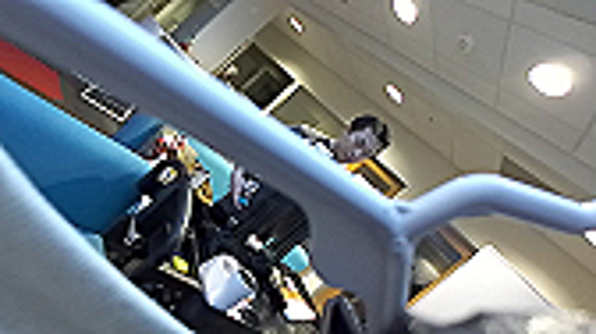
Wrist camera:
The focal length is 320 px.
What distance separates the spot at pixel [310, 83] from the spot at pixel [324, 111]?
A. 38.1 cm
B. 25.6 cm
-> A
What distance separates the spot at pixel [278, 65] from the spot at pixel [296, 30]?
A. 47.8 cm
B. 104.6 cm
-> A
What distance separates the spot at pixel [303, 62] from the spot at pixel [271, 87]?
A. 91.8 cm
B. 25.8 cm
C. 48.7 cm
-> C
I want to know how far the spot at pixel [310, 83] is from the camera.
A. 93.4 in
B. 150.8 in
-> B
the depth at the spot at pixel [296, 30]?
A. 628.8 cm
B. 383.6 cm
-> B
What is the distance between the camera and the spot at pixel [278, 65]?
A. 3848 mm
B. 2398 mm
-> A
